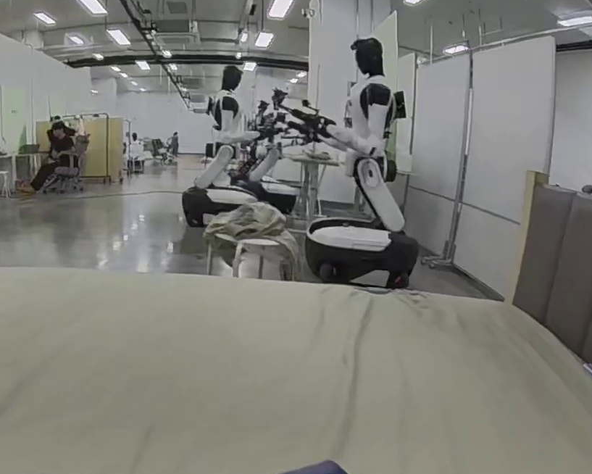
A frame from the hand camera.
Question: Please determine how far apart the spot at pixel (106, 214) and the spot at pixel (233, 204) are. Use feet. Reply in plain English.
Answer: The actual distance between the spot at pixel (106, 214) and the spot at pixel (233, 204) is close to 6 feet.

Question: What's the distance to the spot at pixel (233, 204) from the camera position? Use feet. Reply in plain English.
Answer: The estimated depth of the spot at pixel (233, 204) from the camera is 12 feet.

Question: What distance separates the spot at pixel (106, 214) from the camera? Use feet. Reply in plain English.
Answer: The range from the camera to the spot at pixel (106, 214) is 14 feet.

